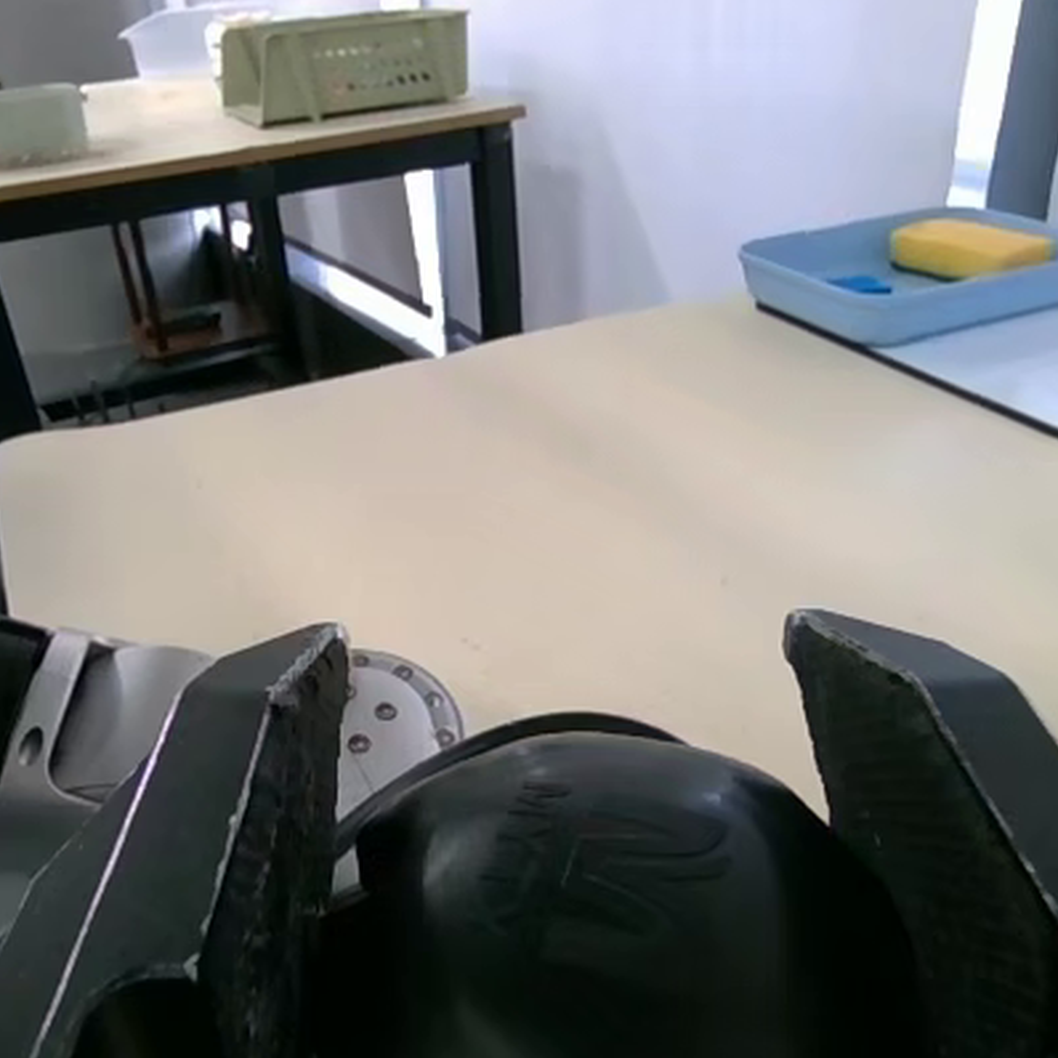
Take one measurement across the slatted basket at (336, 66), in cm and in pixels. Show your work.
Physical size ≈ 34.5 cm
Endpoints: (220, 75), (466, 58)
Size in pixels = √((466 − 220)² + (75 − 58)²) = 247 px
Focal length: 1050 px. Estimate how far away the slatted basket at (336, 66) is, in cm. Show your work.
Distance = focal length × physical size ÷ size in pixels = 1050 × 34.5 ÷ 247 = 146.7 cm
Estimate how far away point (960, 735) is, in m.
0.069
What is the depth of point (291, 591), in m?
0.490
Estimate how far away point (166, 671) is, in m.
0.268
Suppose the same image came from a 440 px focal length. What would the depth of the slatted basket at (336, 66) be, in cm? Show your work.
Distance = focal length × physical size ÷ size in pixels = 440 × 34.5 ÷ 247 = 61.5 cm
